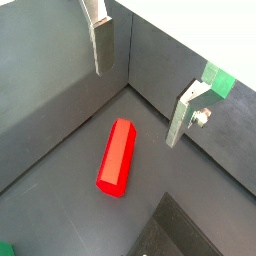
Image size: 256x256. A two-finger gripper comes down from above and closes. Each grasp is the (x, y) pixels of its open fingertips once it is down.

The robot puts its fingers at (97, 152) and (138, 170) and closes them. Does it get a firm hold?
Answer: Yes

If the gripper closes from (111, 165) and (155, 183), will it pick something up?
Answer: No

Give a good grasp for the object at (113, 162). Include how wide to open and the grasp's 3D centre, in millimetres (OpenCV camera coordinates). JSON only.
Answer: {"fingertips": [[100, 154], [136, 165]], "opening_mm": 72, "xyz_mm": [-13, 44, 300]}

